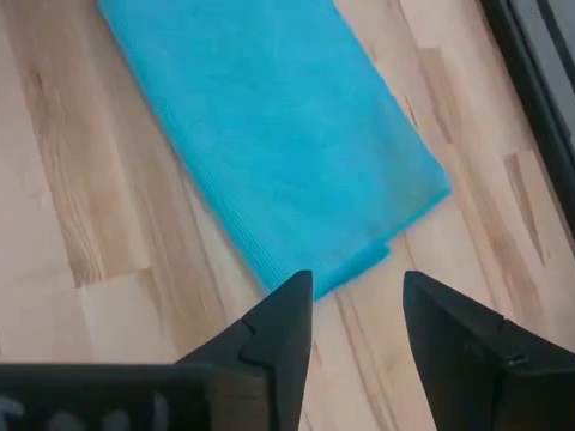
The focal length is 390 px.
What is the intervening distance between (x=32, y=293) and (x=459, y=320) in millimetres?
250

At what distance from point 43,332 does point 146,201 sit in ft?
0.31

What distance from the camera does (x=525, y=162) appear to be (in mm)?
348

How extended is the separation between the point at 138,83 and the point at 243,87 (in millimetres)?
73

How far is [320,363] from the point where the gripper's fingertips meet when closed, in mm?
182

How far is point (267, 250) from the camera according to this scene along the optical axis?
0.902 ft

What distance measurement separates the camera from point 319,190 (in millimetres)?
293

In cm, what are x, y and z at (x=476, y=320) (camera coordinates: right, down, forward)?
(3.6, 2.0, 7.1)

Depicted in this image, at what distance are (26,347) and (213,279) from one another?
0.361ft

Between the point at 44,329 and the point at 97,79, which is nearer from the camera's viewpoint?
the point at 44,329

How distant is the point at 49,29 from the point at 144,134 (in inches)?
3.67

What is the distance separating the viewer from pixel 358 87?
318 mm

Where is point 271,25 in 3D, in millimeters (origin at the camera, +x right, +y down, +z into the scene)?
(-12, -151, 312)

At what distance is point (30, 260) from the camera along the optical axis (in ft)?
0.80

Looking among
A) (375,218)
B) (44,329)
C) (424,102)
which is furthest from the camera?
(424,102)

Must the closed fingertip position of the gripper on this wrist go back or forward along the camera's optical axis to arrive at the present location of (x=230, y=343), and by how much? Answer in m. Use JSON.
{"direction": "back", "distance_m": 0.042}

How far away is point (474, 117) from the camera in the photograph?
0.34 meters

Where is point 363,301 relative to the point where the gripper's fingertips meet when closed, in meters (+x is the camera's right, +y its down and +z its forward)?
(0.037, 0.045, 0.177)

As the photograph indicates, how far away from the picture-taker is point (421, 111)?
13.01 inches

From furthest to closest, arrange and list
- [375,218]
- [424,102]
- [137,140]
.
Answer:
1. [424,102]
2. [375,218]
3. [137,140]

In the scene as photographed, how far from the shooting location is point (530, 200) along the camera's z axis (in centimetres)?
34.0

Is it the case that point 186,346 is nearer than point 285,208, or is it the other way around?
point 186,346

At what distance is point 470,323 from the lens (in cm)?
6.9

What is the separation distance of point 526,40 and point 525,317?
10.30 inches

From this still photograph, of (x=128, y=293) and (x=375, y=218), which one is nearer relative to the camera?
(x=128, y=293)

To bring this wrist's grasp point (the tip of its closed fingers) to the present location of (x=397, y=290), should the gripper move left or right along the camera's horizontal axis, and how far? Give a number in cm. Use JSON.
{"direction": "right", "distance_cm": 6.4}

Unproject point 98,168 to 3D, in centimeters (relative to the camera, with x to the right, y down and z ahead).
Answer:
(-12.2, -3.1, 26.3)
